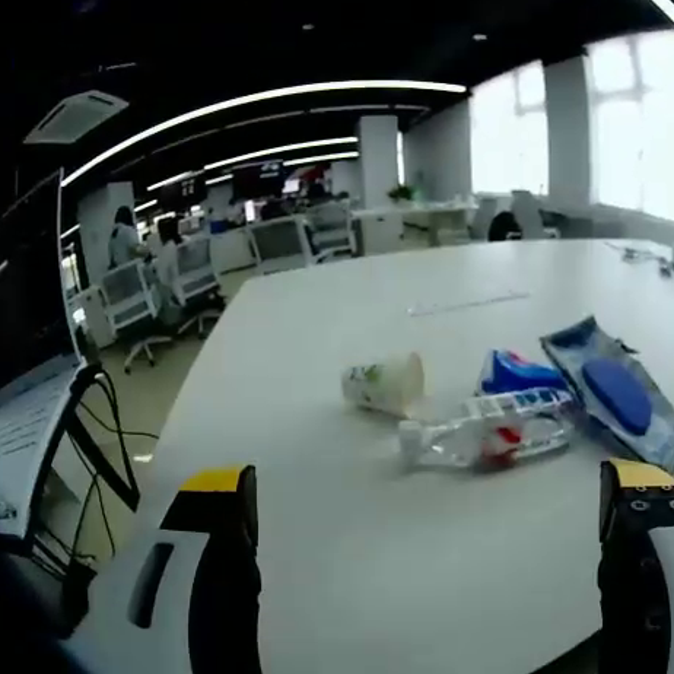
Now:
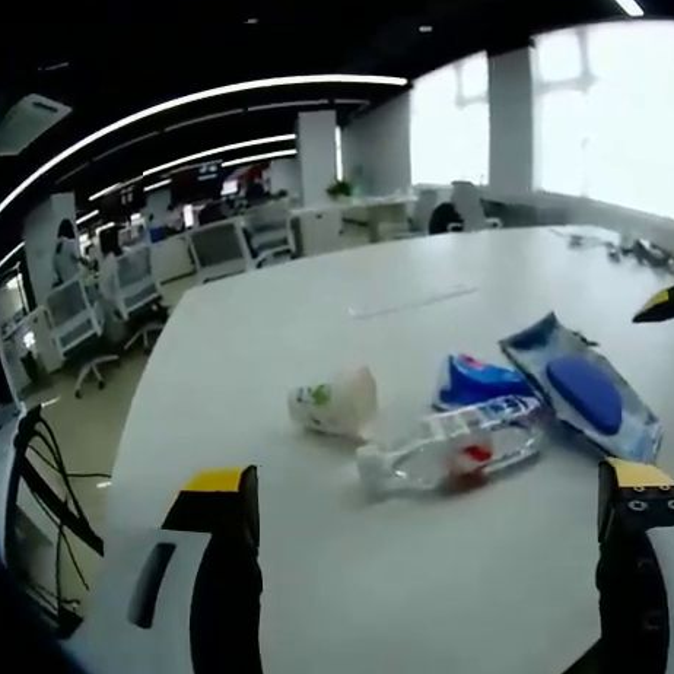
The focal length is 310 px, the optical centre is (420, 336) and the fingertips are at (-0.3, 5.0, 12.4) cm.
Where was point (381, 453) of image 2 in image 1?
[421, 428]
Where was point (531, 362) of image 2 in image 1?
[568, 360]
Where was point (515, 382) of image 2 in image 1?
[553, 378]
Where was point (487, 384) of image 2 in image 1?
[528, 379]
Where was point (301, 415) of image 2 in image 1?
[354, 391]
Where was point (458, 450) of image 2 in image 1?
[492, 430]
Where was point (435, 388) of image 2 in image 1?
[478, 378]
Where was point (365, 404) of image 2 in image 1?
[412, 388]
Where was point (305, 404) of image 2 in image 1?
[358, 382]
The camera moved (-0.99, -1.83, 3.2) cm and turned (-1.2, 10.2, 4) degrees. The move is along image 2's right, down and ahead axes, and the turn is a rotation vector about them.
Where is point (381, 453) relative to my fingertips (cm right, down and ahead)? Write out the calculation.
In image 1: (421, 428)
Lens distortion: too large to triangulate
Depth: about 28.4 cm
Right of the camera: about -3.8 cm
Down from the camera: about 11.3 cm
Offset = (right, down, depth) - fingertips = (-3.8, 11.3, 28.4) - (-0.3, 5.0, 12.4) = (-3.5, 6.3, 16.0) cm
Between the fingers? no
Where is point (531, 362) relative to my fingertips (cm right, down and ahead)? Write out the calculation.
In image 1: (568, 360)
Lens distortion: too large to triangulate
Depth: about 32.5 cm
Right of the camera: about 12.2 cm
Down from the camera: about 2.8 cm
Offset = (right, down, depth) - fingertips = (12.2, 2.8, 32.5) - (-0.3, 5.0, 12.4) = (12.5, -2.2, 20.1) cm
Between the fingers? no
